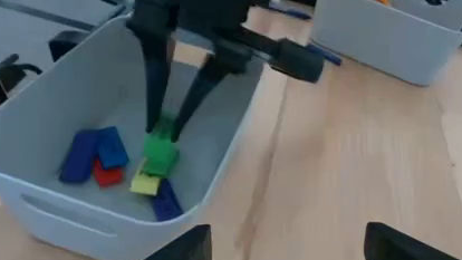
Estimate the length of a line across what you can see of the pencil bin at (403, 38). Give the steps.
Actual size ~ 18.2 cm
Opposite edges: (313, 25), (461, 43)
Apparent size = sqrt((461 - 313)**2 + (43 - 25)**2) = 149 px
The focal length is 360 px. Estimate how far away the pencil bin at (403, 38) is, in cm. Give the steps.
Distance from the camera = focal length * actual size / apparent size = 360 * 18.2 / 149 = 44.0 cm
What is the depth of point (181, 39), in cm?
25.2
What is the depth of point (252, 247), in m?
0.28
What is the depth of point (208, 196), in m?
0.23
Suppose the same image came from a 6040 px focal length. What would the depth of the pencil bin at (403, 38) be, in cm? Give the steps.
Distance from the camera = focal length * actual size / apparent size = 6040 * 18.2 / 149 = 737.8 cm
